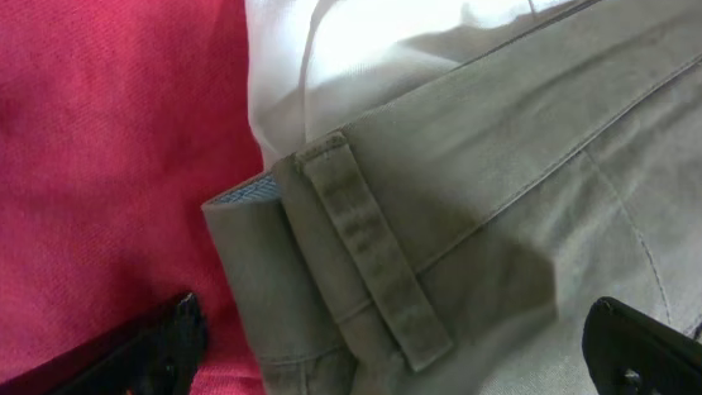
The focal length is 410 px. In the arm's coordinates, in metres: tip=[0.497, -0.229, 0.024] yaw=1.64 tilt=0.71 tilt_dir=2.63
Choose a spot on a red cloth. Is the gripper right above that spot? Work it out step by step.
Red cloth: pixel (123, 142)
Going straight down, the gripper lands at: (392, 317)
Offset right in the picture ≈ -0.059 m
Offset up in the picture ≈ 0.039 m
Picture right, in the arm's axes = (cos(yaw), sin(yaw)) = (cos(1.64), sin(1.64)) = (-0.069, 0.998)
Picture up, in the arm's axes = (-sin(yaw), cos(yaw)) = (-0.998, -0.069)
Move = offset right × picture right + offset up × picture up = -0.059 × (-0.069, 0.998) + 0.039 × (-0.998, -0.069) = (-0.035, -0.062) m
Goal = tip + move = (0.497, -0.229) + (-0.035, -0.062) = (0.462, -0.291) m
Distance to move = √((-0.035)² + (-0.062)²) = 0.071 m
Lined up (within 0.02 m)? 0.071 ≥ 0.02, so no
